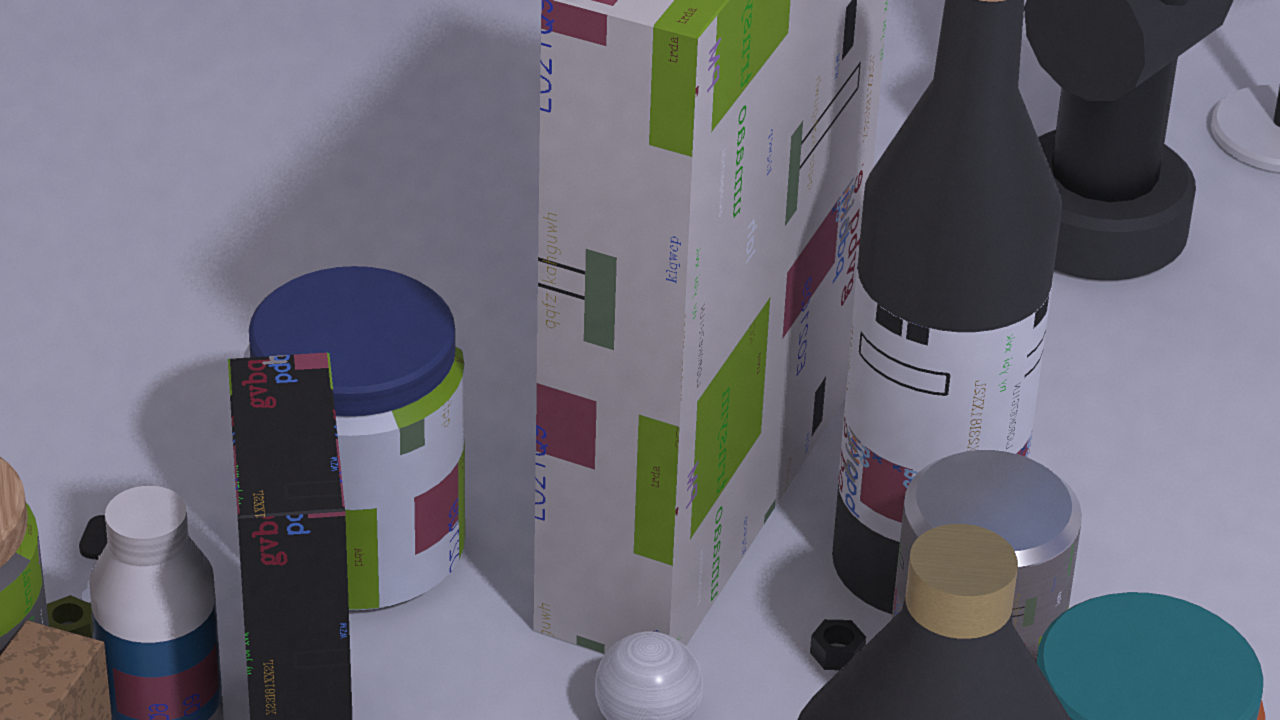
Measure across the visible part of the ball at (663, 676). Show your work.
Actual span ≈ 4.1 cm
Edge pixels: (596, 676), (701, 676)
Span in the image = 701 − 596 = 105 px
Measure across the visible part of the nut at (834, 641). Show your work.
Actual span ≈ 2.2 cm
Edge pixels: (816, 660), (853, 623)
Span in the image = √((853 − 816)² + (660 − 623)²) = 52 px
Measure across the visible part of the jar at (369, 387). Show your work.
Actual span ≈ 13.6 cm
Edge pixels: (320, 270), (448, 574)
Span in the image = √((448 − 320)² + (574 − 270)²) = 330 px
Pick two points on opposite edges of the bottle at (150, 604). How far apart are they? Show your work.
Actual span ≈ 4.6 cm
Edge pixels: (92, 609), (215, 600)
Span in the image = √((215 − 92)² + (609 − 600)²) = 123 px
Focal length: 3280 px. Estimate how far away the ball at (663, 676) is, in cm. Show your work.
Distance from the camera = focal length × actual span ÷ span in the image = 3280 × 4.1 ÷ 105 = 128.1 cm
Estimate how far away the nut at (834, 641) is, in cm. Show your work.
Distance from the camera = focal length × actual span ÷ span in the image = 3280 × 2.2 ÷ 52 = 138.8 cm
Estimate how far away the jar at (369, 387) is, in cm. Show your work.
Distance from the camera = focal length × actual span ÷ span in the image = 3280 × 13.6 ÷ 330 = 135.2 cm
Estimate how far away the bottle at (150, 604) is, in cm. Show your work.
Distance from the camera = focal length × actual span ÷ span in the image = 3280 × 4.6 ÷ 123 = 122.7 cm
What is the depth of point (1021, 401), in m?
1.290
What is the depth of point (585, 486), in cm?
127.4
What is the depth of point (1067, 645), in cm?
112.8
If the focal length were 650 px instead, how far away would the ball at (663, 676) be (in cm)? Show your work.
Distance from the camera = focal length × actual span ÷ span in the image = 650 × 4.1 ÷ 105 = 25.4 cm
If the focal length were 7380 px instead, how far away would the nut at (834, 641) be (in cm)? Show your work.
Distance from the camera = focal length × actual span ÷ span in the image = 7380 × 2.2 ÷ 52 = 312.2 cm
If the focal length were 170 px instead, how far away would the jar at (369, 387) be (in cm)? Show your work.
Distance from the camera = focal length × actual span ÷ span in the image = 170 × 13.6 ÷ 330 = 7.0 cm
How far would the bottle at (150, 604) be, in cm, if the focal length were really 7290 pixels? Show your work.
Distance from the camera = focal length × actual span ÷ span in the image = 7290 × 4.6 ÷ 123 = 272.6 cm
